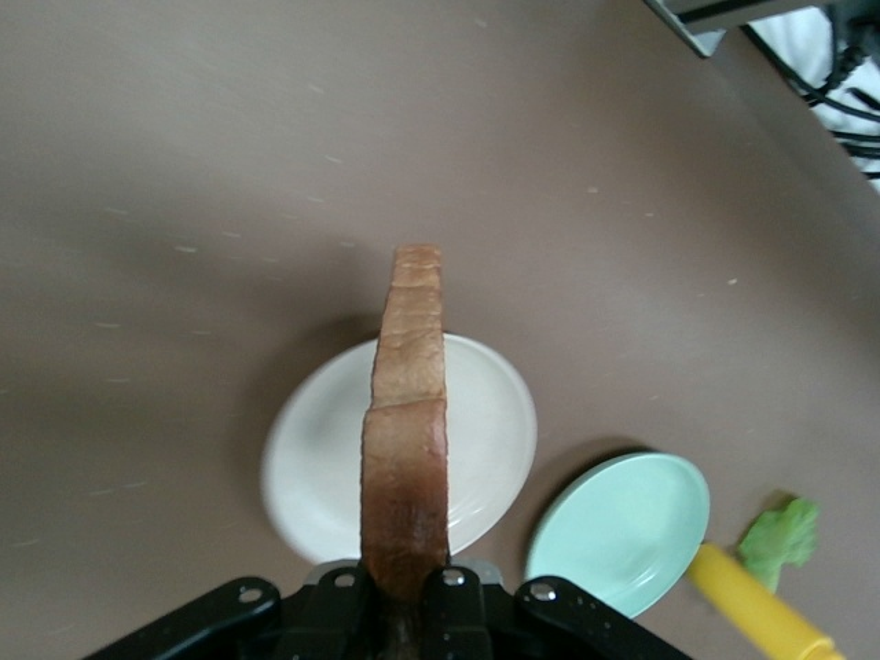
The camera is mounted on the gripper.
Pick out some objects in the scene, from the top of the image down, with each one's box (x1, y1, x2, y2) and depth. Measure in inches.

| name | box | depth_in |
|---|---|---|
| white plate | [263, 334, 536, 564] | 14.6 |
| mint green plate | [525, 452, 710, 617] | 21.3 |
| green lettuce leaf | [738, 498, 820, 593] | 24.2 |
| yellow bottle | [686, 543, 844, 660] | 19.4 |

